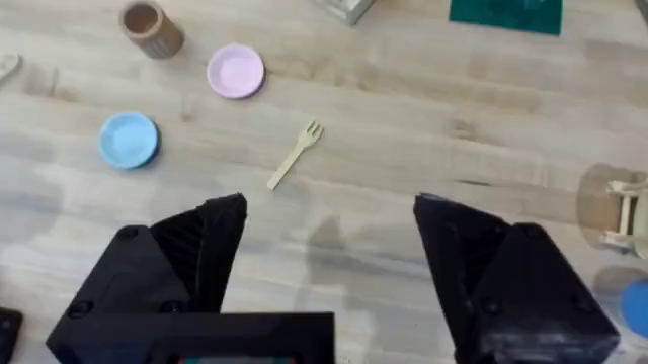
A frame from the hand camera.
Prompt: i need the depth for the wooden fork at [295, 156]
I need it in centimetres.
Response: 50.1 cm

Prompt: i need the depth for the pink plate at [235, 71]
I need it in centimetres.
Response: 52.1 cm

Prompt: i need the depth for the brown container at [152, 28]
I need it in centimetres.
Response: 47.7 cm

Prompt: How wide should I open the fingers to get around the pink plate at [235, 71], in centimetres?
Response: 8.2 cm

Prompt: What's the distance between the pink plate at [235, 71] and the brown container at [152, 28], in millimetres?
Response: 114 mm

